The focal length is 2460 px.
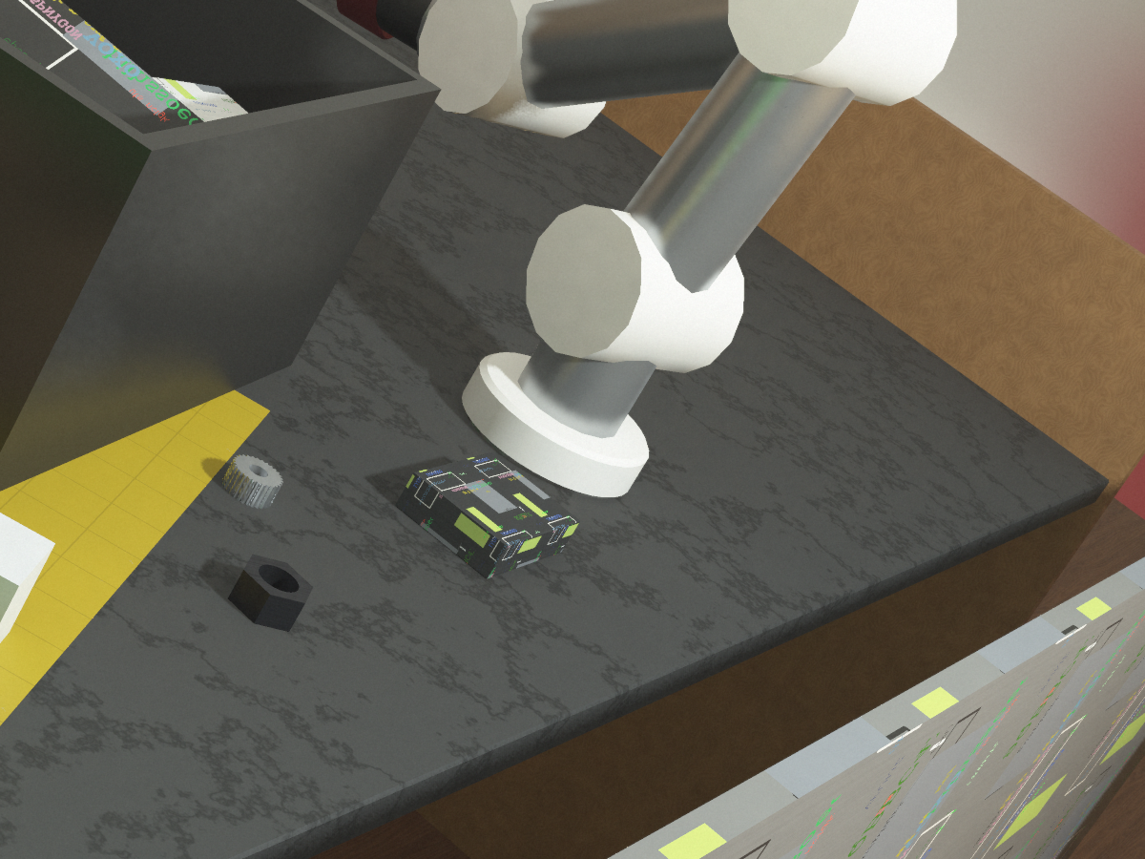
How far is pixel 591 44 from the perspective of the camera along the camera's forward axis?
1799mm

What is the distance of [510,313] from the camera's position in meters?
1.995

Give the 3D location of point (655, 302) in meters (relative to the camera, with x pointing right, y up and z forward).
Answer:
(0.056, 0.087, 1.680)

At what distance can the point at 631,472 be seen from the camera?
1755 mm

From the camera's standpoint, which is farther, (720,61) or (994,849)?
(994,849)

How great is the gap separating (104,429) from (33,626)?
0.211 meters

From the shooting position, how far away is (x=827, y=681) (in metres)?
2.657

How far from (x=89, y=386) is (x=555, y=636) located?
34.5 centimetres

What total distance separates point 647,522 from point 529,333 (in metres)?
0.273

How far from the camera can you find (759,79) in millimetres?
1634

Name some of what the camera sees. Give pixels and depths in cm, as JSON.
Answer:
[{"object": "gear", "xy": [252, 481], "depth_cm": 145.7}, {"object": "box", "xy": [487, 513], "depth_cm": 155.9}]

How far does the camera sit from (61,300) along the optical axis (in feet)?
4.138

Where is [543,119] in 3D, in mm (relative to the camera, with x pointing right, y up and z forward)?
(-23, 243, 1932)

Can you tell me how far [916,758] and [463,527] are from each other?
1.194 feet

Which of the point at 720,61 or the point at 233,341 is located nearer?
the point at 233,341

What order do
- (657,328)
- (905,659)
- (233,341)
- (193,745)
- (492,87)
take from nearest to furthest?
(193,745)
(233,341)
(657,328)
(492,87)
(905,659)

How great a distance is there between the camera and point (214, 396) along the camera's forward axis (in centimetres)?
156.2

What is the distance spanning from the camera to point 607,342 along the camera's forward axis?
168.2 centimetres
